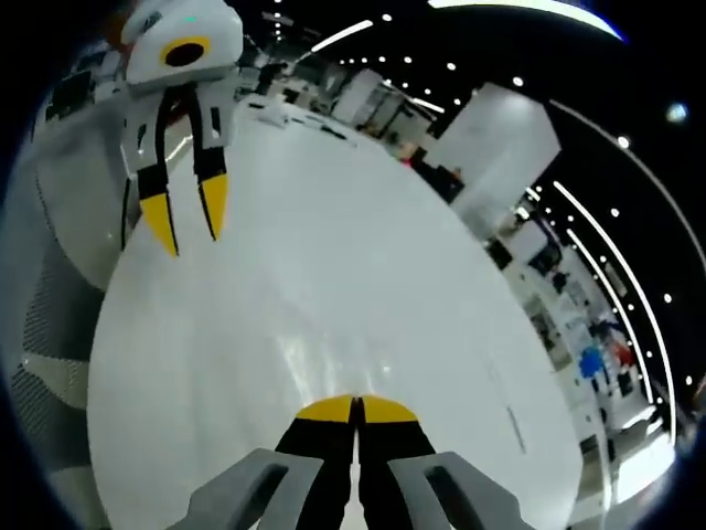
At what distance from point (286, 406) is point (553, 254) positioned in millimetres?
4061

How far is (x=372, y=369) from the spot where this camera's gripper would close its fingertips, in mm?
125

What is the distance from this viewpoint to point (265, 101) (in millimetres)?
919

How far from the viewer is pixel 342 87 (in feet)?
11.424

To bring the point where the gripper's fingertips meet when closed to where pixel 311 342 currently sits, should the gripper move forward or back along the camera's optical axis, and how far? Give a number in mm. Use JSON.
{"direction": "forward", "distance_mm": 100}

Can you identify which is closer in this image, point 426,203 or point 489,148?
point 426,203

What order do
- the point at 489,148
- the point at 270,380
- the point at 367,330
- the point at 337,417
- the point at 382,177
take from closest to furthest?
1. the point at 337,417
2. the point at 270,380
3. the point at 367,330
4. the point at 382,177
5. the point at 489,148

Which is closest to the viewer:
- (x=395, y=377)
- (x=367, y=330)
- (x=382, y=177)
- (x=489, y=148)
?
(x=395, y=377)

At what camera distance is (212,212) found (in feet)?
0.474

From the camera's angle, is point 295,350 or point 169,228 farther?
point 295,350

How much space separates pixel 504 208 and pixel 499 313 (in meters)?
2.334

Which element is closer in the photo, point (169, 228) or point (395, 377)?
point (169, 228)

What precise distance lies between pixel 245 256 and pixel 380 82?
5073mm

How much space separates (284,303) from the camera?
0.242 metres

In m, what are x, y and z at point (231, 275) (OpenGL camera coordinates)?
(-0.131, 0.006, -0.224)

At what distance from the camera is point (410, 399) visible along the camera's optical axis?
0.798 feet

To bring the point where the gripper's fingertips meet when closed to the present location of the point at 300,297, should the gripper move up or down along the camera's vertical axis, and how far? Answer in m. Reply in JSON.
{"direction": "up", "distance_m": 0.037}

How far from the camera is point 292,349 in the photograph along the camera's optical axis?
0.212m

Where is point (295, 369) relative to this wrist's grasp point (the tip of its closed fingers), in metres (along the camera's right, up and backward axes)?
(-0.066, -0.026, -0.072)

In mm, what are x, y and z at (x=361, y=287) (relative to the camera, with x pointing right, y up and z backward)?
(10, -9, -327)

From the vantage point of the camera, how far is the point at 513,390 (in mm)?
377

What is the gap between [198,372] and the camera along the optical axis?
147mm

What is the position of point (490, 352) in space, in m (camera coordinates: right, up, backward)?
(0.286, -0.150, -0.414)

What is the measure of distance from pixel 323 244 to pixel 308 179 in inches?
8.50

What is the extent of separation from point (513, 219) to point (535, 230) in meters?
0.349

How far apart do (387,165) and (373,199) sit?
614 mm

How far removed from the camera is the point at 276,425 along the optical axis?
15.6 cm
